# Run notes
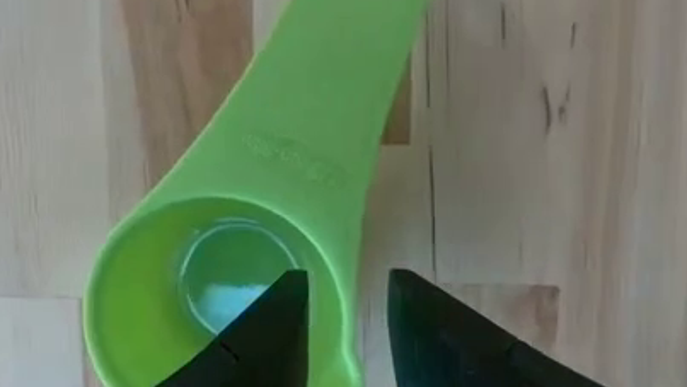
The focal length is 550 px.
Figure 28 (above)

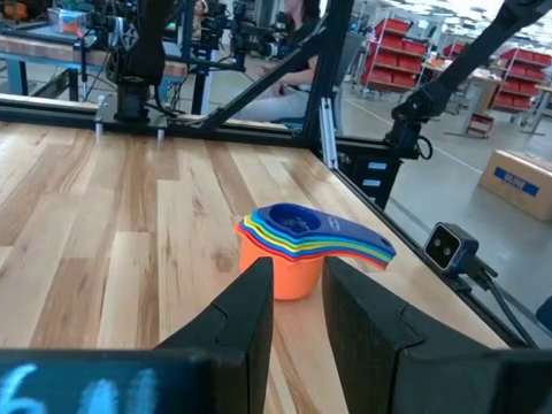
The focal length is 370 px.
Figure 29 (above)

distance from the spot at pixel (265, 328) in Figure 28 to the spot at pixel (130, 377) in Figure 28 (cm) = 8
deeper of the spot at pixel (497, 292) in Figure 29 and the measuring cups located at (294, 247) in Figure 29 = spot at pixel (497, 292) in Figure 29
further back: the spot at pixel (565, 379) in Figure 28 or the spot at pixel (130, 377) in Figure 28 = spot at pixel (130, 377) in Figure 28
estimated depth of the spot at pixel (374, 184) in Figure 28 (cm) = 16
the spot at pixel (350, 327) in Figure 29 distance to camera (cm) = 8
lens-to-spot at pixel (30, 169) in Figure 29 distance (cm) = 49
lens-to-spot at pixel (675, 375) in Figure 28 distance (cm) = 16
